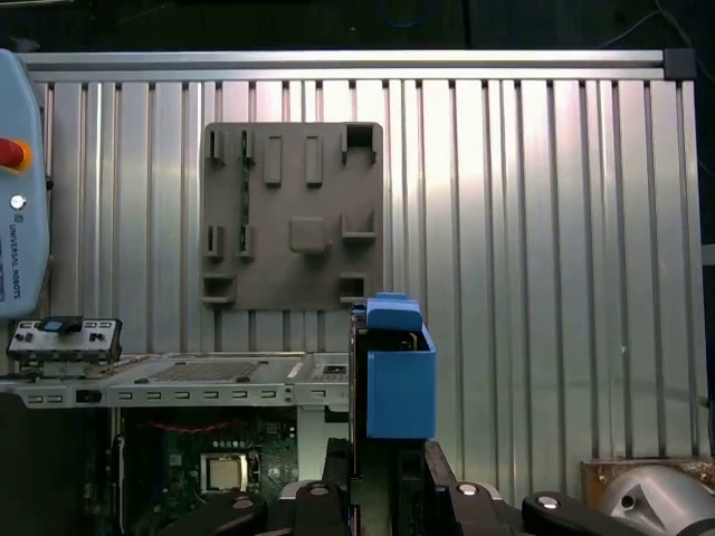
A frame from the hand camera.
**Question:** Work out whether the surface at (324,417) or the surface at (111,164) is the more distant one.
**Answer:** The surface at (111,164) is the farther one.

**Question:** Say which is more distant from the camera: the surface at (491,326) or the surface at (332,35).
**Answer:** It would be the surface at (332,35).

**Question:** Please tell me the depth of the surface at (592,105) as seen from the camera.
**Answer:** Approximately 0.531 m.

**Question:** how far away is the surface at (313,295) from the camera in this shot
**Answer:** 0.507 m.

